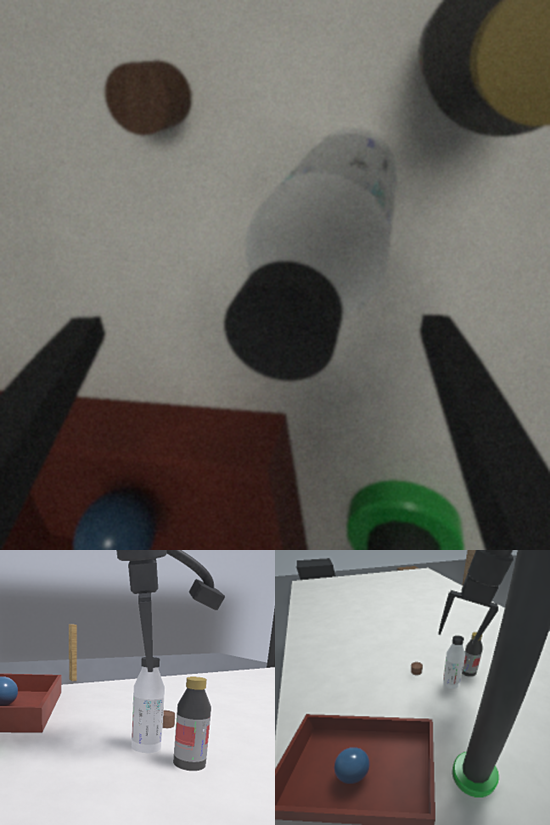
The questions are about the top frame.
Query: Left or right: where is the tray relative to the jaws?
Result: left
Query: What's the move from fingertips to the ball, per gripper axis, in m?
Result: 0.144m to the left / 0.313m down / 0.096m forward
Query: which way to nudge the arm for the cylinder, left or right
Result: left
Query: Relative to the gripper, where exactly is the bottle at (323, 241): left/right, above/below, ahead/behind, in m?
Result: 0.017m to the right / 0.013m up / 0.021m forward
